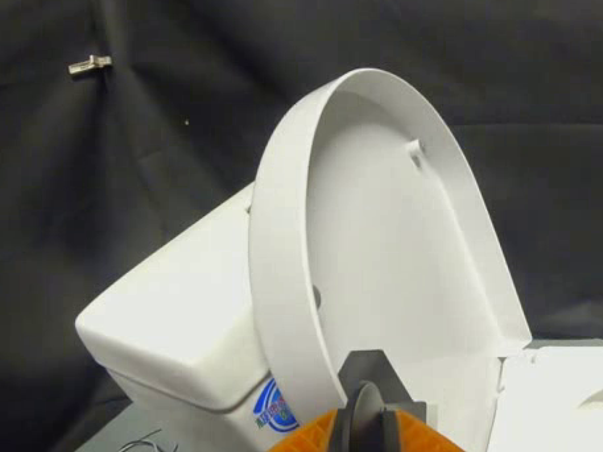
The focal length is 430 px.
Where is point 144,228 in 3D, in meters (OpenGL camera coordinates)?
(-0.455, -0.006, -1.193)

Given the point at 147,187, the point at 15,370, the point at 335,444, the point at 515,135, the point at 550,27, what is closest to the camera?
the point at 335,444

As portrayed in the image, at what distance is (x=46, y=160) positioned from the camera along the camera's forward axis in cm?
94.2

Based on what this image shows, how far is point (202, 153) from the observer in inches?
43.87

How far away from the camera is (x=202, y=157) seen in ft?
3.69

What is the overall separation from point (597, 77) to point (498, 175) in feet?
1.02

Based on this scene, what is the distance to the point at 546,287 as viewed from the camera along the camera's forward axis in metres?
0.90

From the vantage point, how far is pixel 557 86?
0.66m

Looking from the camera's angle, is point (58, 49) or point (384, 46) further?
point (58, 49)

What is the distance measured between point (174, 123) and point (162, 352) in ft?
3.30

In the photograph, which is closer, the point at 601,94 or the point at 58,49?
the point at 601,94

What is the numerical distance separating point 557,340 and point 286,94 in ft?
3.18

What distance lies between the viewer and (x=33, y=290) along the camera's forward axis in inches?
36.90

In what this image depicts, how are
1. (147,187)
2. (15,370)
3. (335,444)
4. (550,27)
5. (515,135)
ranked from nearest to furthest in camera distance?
1. (335,444)
2. (550,27)
3. (515,135)
4. (15,370)
5. (147,187)

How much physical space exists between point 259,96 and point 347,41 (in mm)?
258

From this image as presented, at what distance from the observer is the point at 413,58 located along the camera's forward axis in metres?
0.75

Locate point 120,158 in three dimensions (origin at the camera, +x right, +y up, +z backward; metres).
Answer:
(-0.501, 0.210, -1.107)

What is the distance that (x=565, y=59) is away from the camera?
0.62 metres

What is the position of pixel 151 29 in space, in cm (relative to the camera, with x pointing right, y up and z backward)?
(-40.1, 56.5, -95.0)

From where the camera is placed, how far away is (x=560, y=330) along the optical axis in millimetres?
944

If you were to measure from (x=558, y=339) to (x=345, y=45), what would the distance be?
0.97m

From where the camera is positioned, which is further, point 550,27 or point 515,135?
point 515,135
